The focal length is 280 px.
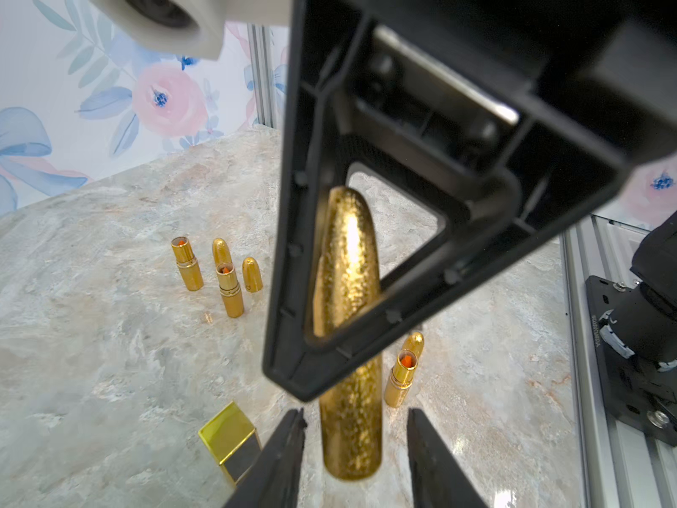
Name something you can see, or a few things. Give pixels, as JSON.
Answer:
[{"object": "lipstick", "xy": [350, 439]}]

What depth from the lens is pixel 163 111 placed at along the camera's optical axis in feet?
1.866

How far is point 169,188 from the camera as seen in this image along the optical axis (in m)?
0.490

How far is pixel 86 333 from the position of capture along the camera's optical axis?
291 millimetres

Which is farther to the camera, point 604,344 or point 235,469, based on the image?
point 604,344

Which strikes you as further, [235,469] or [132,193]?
[132,193]

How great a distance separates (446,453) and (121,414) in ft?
0.893

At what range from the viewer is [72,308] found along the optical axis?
0.311 meters

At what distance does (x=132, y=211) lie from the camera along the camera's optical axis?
0.441 m

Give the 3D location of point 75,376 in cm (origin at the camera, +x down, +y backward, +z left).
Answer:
(10.0, -25.9, 22.6)

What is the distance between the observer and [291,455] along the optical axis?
7.3 centimetres

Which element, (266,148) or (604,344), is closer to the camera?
(604,344)

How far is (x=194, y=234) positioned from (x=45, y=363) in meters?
0.192

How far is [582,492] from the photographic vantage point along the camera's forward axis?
0.669ft

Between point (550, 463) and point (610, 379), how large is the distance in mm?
112

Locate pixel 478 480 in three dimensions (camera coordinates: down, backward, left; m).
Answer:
(0.162, -0.208, -0.107)

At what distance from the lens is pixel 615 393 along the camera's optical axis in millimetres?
250

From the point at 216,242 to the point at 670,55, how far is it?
358mm
